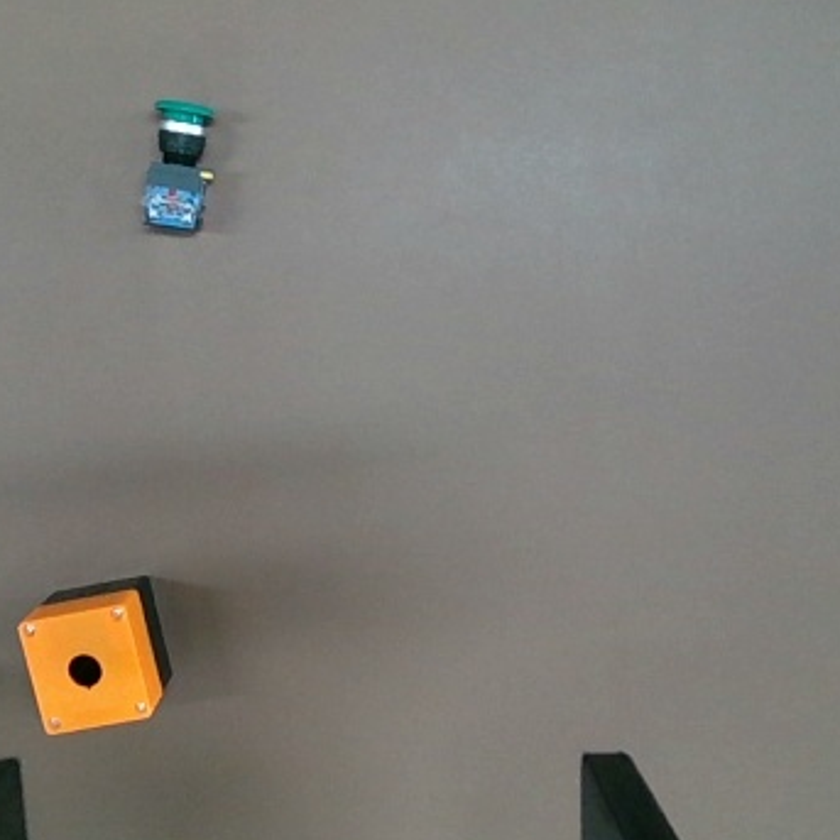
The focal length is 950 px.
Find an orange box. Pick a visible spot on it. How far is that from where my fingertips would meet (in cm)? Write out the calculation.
Where the fingertips would meet: pixel (303, 770), depth ≈ 16.4 cm
Orange box: pixel (96, 655), depth ≈ 60.3 cm
Forward = object depth - fingertip depth = 60.3 - 16.4 = 43.9 cm
Right of the fingertips ≈ -16.1 cm
Down from the fingertips ≈ 8.7 cm
Distance = √(forward² + right² + down²) = √(43.9² + (-16.1)² + 8.7²) = 47.6 cm
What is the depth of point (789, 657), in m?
0.657
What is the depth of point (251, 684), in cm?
67.1
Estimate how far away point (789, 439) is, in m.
0.634
